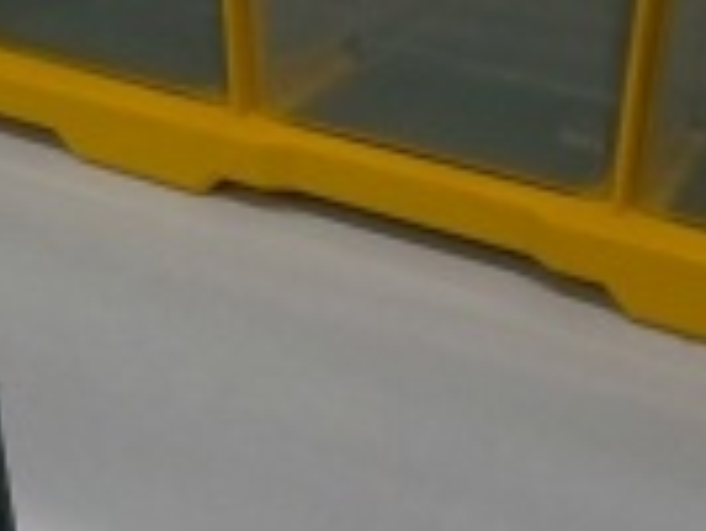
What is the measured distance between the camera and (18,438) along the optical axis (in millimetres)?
269

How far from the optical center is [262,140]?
0.346 meters

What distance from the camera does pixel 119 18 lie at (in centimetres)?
37.0

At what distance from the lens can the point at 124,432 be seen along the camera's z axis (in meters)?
0.269

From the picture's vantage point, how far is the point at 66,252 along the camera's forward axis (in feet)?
1.112

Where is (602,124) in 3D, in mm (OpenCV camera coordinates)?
(65, -36, 297)

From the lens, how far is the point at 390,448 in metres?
0.263

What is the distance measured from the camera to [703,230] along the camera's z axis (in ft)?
0.956

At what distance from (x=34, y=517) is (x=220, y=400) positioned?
0.171 ft

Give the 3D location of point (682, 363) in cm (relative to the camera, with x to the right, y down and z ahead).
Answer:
(8.4, 2.5, 28.6)

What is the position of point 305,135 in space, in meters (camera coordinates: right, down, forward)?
(-0.013, -0.037, 0.346)

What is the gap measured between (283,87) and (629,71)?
10.8 cm

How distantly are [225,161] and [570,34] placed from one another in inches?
4.57

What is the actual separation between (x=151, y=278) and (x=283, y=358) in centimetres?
5.4

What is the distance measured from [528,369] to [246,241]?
9.9cm

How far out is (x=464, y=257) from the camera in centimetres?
33.3

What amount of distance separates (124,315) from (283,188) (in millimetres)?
67

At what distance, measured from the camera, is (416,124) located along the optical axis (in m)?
0.329
